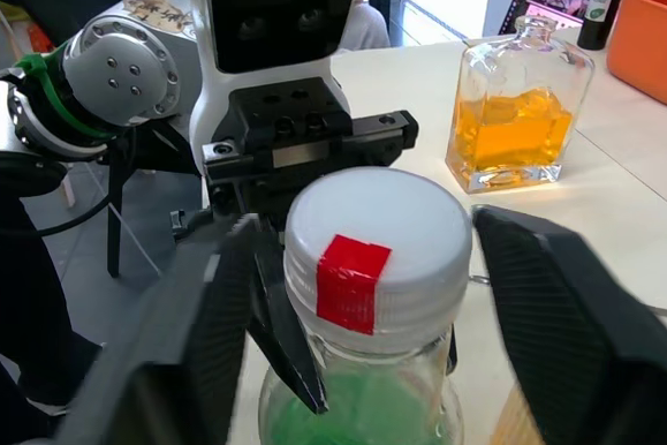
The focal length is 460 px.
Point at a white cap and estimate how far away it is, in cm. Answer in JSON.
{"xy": [377, 250], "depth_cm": 7.8}
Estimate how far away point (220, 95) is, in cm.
15.6
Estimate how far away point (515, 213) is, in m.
0.092
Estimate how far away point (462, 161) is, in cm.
39.6
